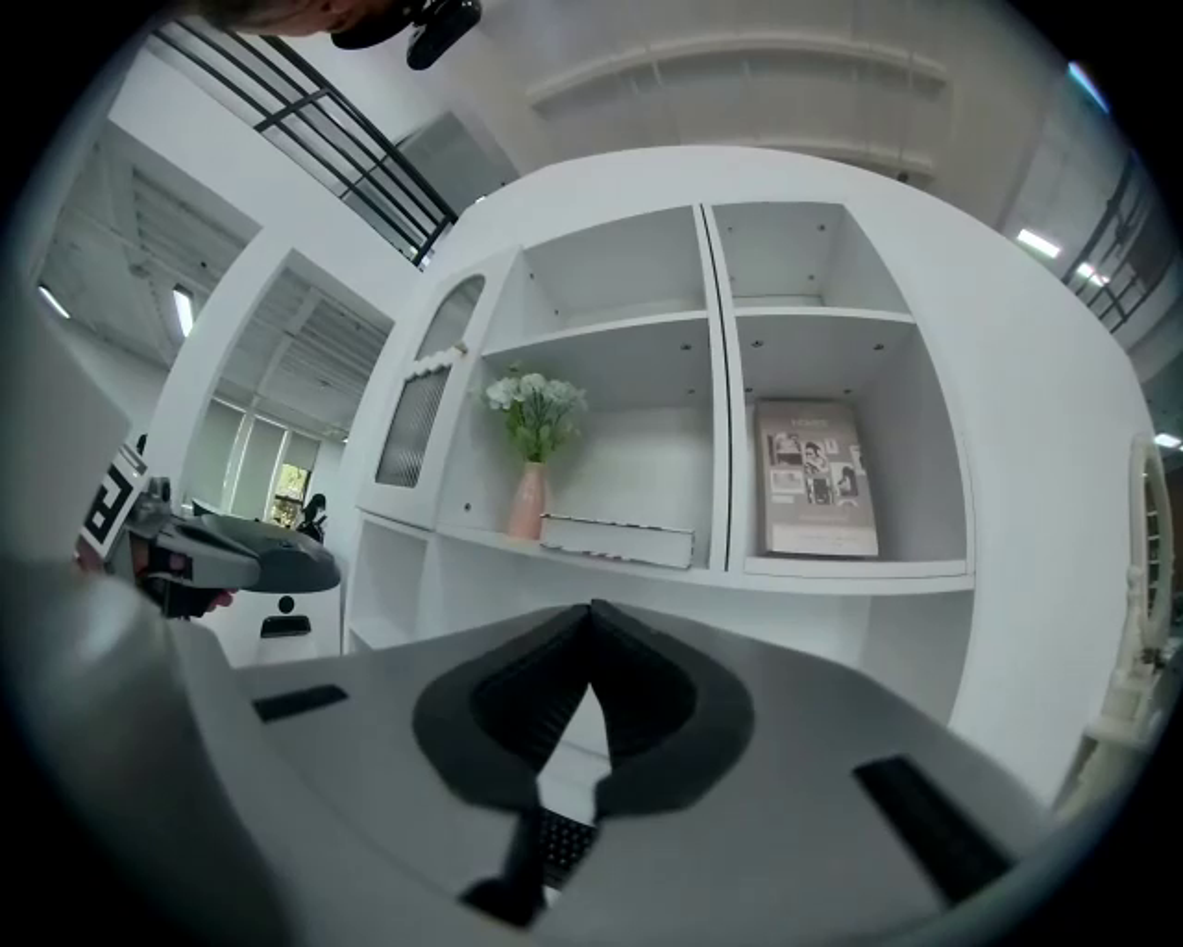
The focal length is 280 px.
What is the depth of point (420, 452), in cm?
44.9
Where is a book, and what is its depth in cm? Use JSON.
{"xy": [620, 539], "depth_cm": 27.5}
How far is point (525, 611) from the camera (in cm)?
55.2
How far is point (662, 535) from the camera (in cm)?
26.1
